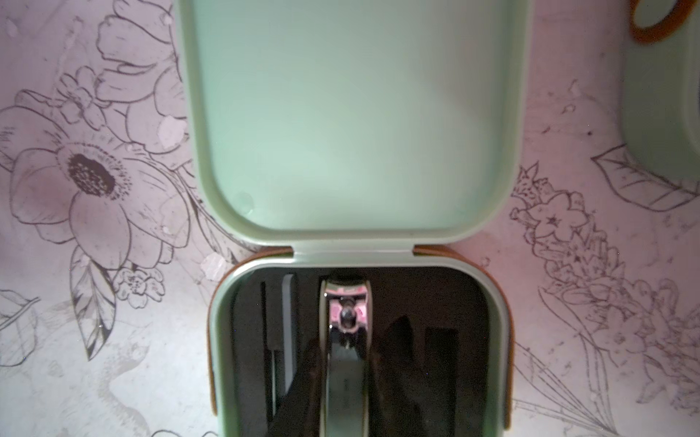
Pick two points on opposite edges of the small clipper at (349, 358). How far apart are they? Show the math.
Actual size ≈ 1.4 cm
Opposite edges: (325, 358), (367, 358)
Size in pixels = 367 - 325 = 42 px
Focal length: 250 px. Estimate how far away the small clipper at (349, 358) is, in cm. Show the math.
Distance = focal length * actual size / size in pixels = 250 * 1.4 / 42 = 8.3 cm
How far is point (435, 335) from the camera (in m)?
0.100
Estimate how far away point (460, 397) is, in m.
0.100
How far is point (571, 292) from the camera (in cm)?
10.1
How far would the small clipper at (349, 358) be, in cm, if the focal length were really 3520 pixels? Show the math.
Distance = focal length * actual size / size in pixels = 3520 * 1.4 / 42 = 117.3 cm
